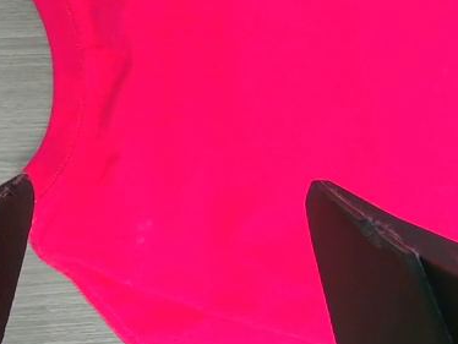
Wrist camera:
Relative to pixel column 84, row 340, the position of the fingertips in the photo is higher.
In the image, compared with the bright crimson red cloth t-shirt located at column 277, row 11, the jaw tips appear lower.
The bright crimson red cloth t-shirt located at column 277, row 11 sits 16.4 cm from the gripper's fingertips.
